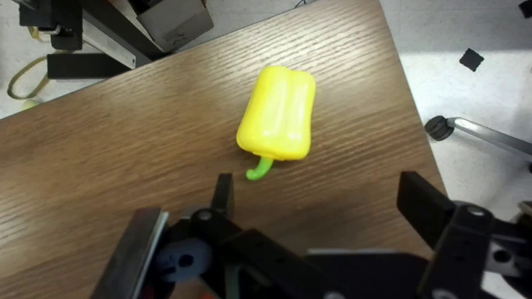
Okay, and how long is the pepper, in centimeters? Just the number. Answer: 7
will need to grip the pepper, how wide is it
(Unit: centimeters) Just the number. Answer: 5
The pepper is how far from the camera, in centimeters? Just the number. Answer: 19
